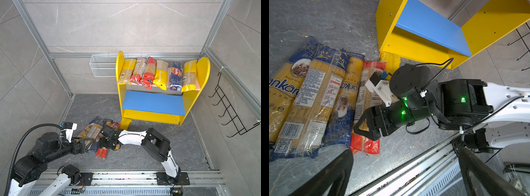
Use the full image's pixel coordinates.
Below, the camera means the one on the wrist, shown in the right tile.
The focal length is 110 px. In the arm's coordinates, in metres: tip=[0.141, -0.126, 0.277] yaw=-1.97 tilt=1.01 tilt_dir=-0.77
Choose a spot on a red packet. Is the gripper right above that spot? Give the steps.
Red packet: pixel (368, 145)
Spot straight below the gripper: (358, 152)
Error right in the picture ≈ 0.023 m
Error up in the picture ≈ 0.014 m
Picture right, in the arm's axes = (cos(yaw), sin(yaw)) = (cos(-1.97), sin(-1.97)) = (-0.389, -0.921)
Picture up, in the arm's axes = (-sin(yaw), cos(yaw)) = (0.921, -0.389)
Move = error right × picture right + error up × picture up = 0.023 × (-0.389, -0.921) + 0.014 × (0.921, -0.389) = (0.004, -0.027) m
Goal = tip + move = (0.141, -0.126) + (0.004, -0.027) = (0.145, -0.153) m
Length of the move = √(0.004² + (-0.027)²) = 0.027 m
Lined up (within 0.02 m)? 0.027 ≥ 0.02, so no
